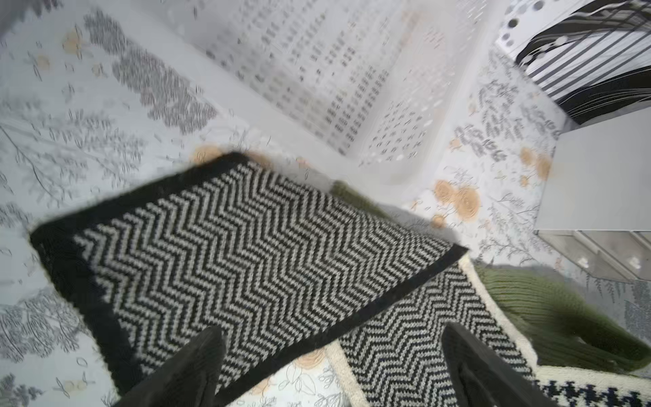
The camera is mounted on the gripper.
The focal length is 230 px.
1. Calculate the distance from point (546,276) to point (370,330). I need it in mm. Tell me briefly.
The segment joining point (546,276) and point (370,330) has a length of 295 mm.
2. Ranking point (370,330) and point (517,187) by distance from the camera, which comes out farther? Tell me briefly.
Checking point (370,330) against point (517,187), the farther from the camera turns out to be point (517,187).
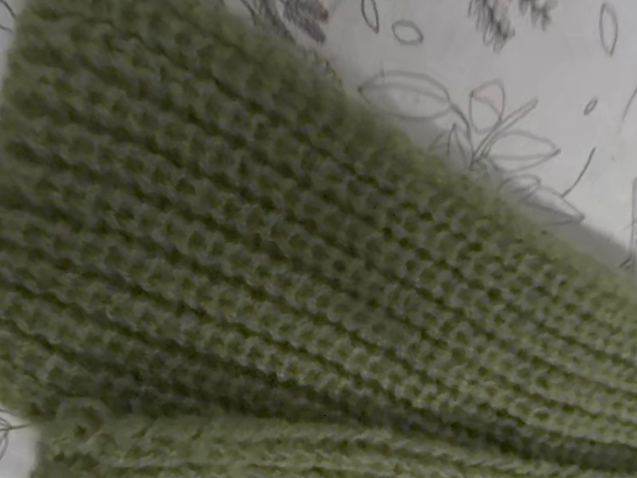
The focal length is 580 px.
3. Calculate the distance from point (413,42) to point (546,393). I need it in mm. Tell me briefly.
The segment joining point (413,42) and point (546,393) has a length of 84 mm.
4. Ranking point (546,393) and point (307,295) by distance from the camera, which comes out farther? Tell me briefly.
Checking point (546,393) against point (307,295), the farther from the camera turns out to be point (546,393).
